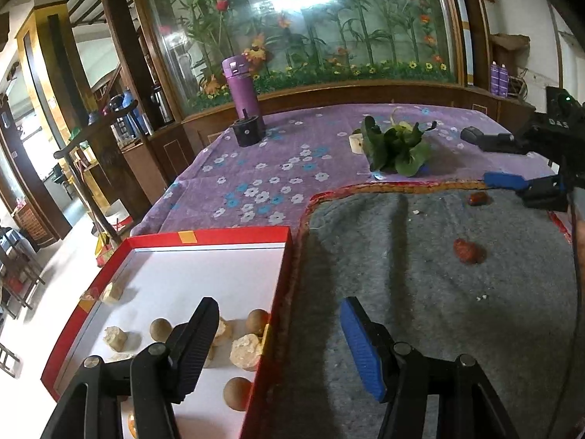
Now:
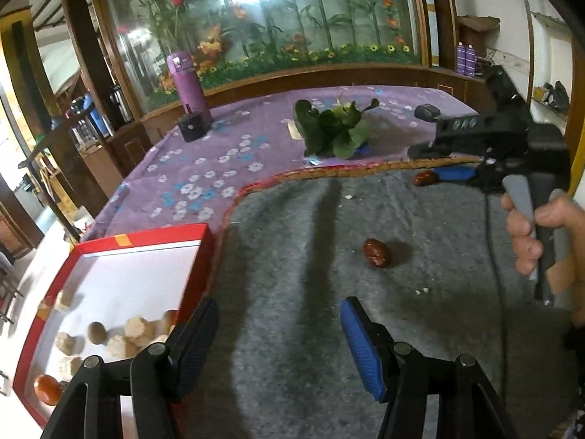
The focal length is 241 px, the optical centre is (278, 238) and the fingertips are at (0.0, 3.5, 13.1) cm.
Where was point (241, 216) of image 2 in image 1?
[320, 223]
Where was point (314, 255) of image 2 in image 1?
[394, 263]
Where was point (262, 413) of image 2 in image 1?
[354, 407]
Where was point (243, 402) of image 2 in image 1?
[335, 398]
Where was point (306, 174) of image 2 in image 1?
[376, 188]
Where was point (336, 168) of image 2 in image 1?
[401, 184]
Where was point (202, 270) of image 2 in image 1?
[287, 272]
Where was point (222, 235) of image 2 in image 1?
[301, 240]
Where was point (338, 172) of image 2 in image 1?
[404, 188]
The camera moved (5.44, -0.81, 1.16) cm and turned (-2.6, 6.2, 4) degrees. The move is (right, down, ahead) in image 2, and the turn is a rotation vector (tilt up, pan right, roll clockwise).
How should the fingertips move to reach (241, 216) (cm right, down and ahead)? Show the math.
Same point in image 1: (320, 223)
Lens distortion: small
With the camera's turn undone = (320, 223) rotated by (2.6, -6.2, -4) degrees = (292, 210)
Disparity in x = 292 - 241 = 51 px
Pixels from centre = 292 - 278 = 14 px
Depth = (focal length × move right - pixels from centre × move ahead) / disparity = (241 × 5.44 - 14 × 1.16) / 51 = (1311.04 - 16.24) / 51 = 1294.8 / 51 = 25.4 cm
Right of the camera = (x - centre x) × depth / focal length = (241 - 278) × 25.4 / 241 = -3.9 cm
Down from the camera = (y - centre y) × depth / focal length = (216 - 238) × 25.4 / 241 = -2.3 cm
Offset = (right, down, depth) - fingertips = (-3.9, -2.3, 25.4) - (0.0, 3.5, 13.1) = (-3.9, -5.8, 12.3) cm
If I closed now, would that point be between the fingertips? no
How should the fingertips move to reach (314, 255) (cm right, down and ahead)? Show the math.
Same point in image 1: (394, 263)
Lens distortion: too large to triangulate
Estimated depth ≈ 20.2 cm
Right of the camera = (x - centre x) × depth / focal length = (314 - 278) × 20.2 / 241 = 3.0 cm
Down from the camera = (y - centre y) × depth / focal length = (255 - 238) × 20.2 / 241 = 1.4 cm
Offset = (right, down, depth) - fingertips = (3.0, 1.4, 20.2) - (0.0, 3.5, 13.1) = (3.0, -2.1, 7.1) cm
If I closed now, would that point be between the fingertips? no
